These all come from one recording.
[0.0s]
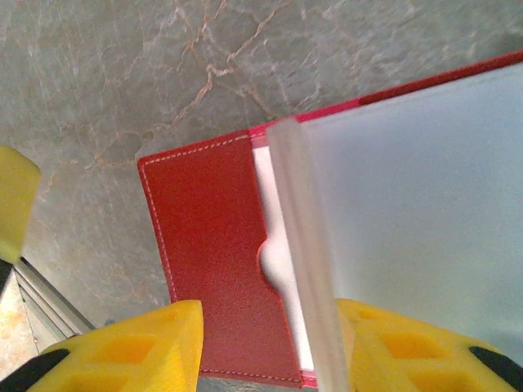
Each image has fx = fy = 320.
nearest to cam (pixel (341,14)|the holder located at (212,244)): pixel (341,14)
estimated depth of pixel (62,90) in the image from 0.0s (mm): 218
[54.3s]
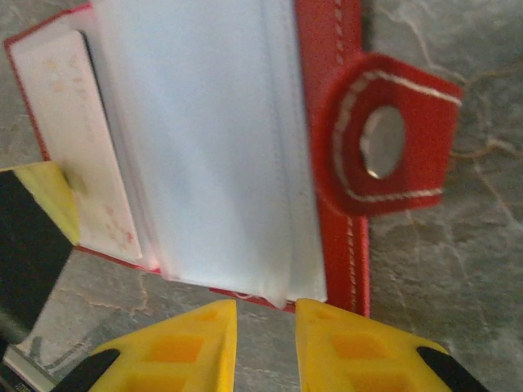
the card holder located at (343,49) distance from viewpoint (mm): 71
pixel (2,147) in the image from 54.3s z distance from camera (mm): 194
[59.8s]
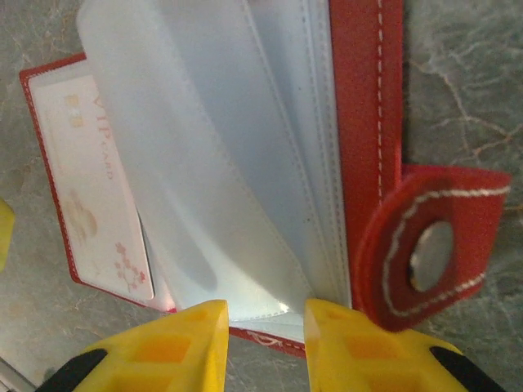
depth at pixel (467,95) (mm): 63
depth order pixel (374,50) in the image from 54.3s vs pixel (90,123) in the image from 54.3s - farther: pixel (90,123) in the image from 54.3s
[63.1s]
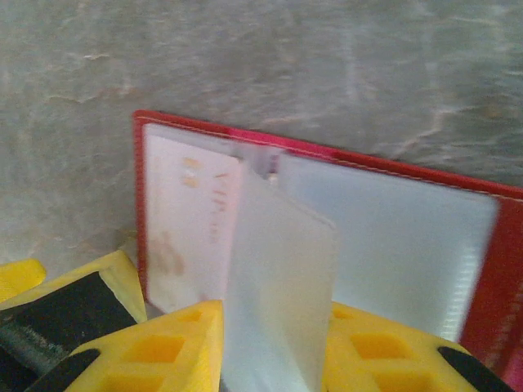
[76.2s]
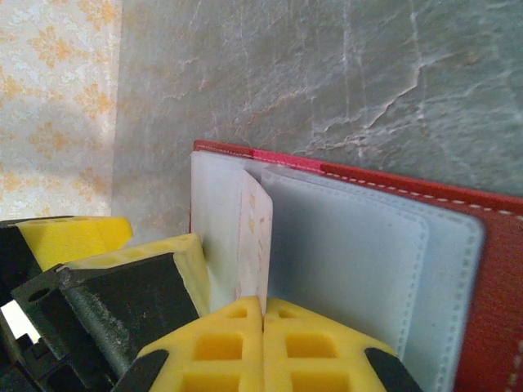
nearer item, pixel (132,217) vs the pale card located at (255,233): pale card located at (255,233)
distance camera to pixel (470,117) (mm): 63
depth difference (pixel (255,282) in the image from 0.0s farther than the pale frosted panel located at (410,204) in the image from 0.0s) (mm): 37
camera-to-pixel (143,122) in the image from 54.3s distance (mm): 101
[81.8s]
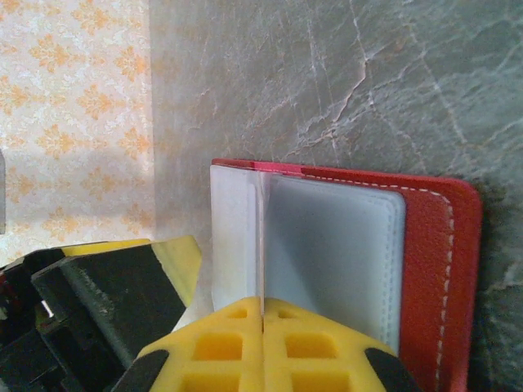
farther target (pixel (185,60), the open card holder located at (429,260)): pixel (185,60)
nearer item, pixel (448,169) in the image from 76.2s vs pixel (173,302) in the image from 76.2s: pixel (448,169) in the image from 76.2s
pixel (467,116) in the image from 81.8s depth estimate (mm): 60
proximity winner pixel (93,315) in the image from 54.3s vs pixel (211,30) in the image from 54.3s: pixel (211,30) in the image from 54.3s
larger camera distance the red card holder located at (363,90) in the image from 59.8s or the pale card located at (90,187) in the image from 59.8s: pale card
